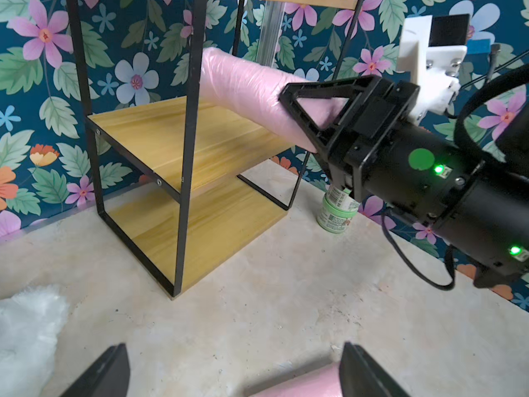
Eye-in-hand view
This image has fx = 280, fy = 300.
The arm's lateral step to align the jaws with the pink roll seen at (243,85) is 3 mm to the right.
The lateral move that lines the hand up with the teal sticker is 110 mm to the right.
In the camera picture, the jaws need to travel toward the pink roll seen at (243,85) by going up.
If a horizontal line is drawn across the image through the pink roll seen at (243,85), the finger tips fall below it.
